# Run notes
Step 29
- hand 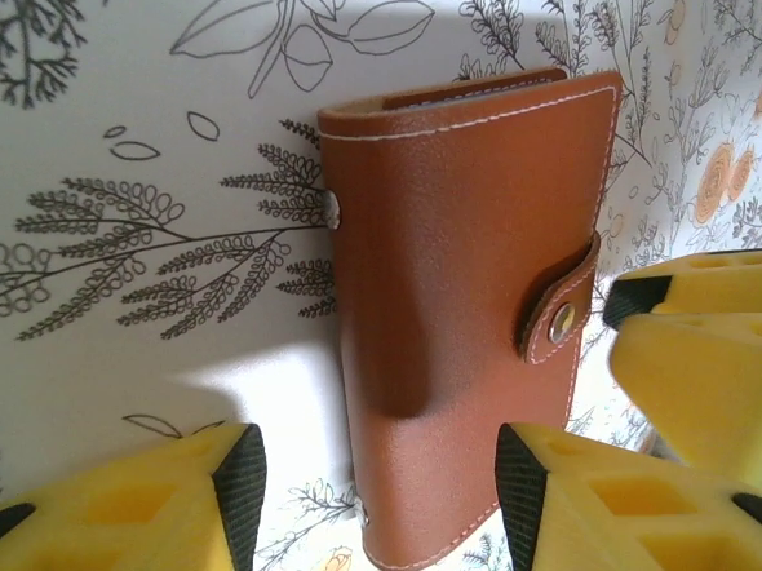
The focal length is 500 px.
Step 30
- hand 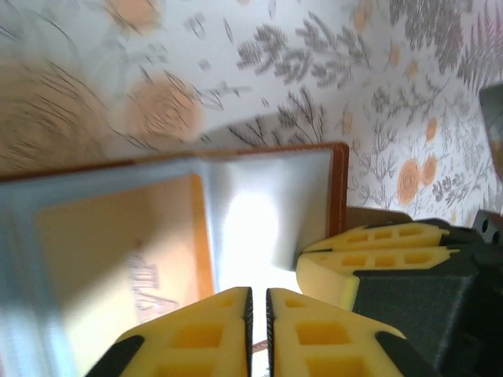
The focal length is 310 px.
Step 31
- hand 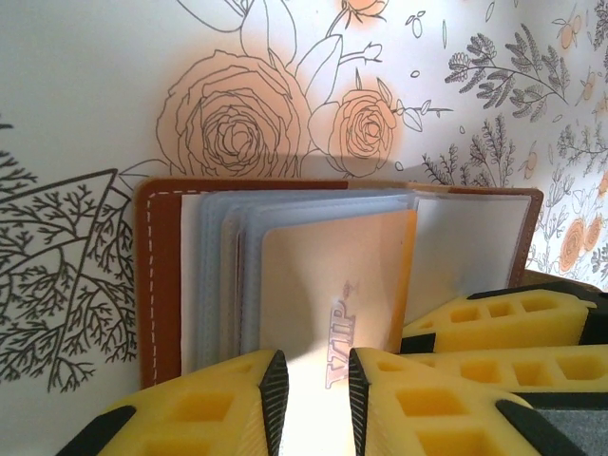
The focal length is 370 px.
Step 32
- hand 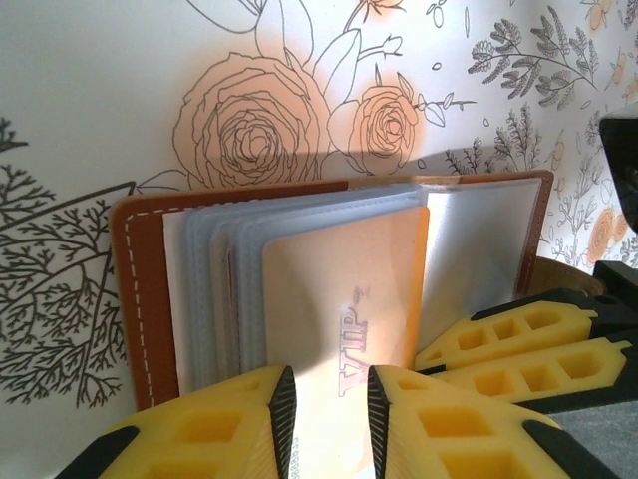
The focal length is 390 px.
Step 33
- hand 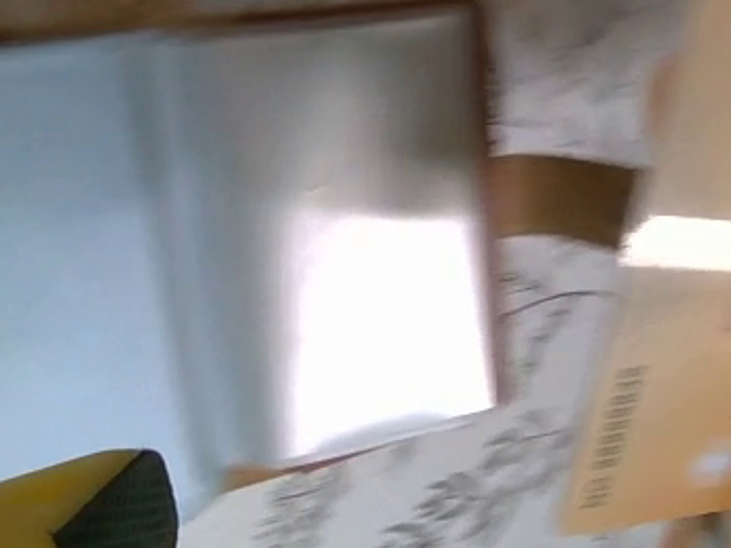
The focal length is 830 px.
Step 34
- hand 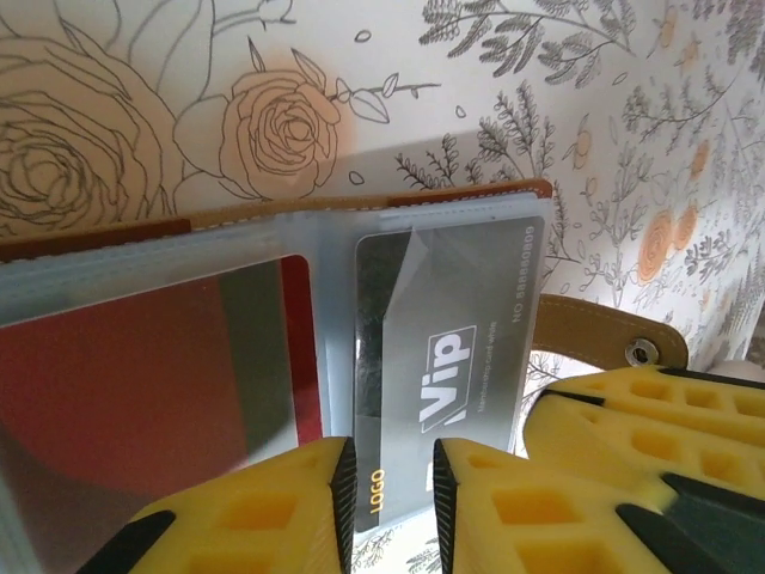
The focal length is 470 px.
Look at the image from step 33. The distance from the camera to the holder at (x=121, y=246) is 0.149 metres.
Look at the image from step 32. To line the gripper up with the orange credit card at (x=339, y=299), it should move 0.002 metres to the right and 0.016 metres up.
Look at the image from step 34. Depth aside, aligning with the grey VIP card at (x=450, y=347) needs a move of 0.015 metres to the right and 0.004 metres up.
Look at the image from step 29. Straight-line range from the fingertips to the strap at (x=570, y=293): 0.055 metres.
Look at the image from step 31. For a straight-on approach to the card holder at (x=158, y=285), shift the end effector 0.033 metres to the left and 0.027 metres up.
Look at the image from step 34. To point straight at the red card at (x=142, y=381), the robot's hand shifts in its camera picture up.
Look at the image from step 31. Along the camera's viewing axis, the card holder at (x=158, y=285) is 0.078 metres out.
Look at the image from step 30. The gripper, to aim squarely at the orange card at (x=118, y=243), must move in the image up.
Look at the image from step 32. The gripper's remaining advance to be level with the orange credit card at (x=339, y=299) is 0.011 metres.
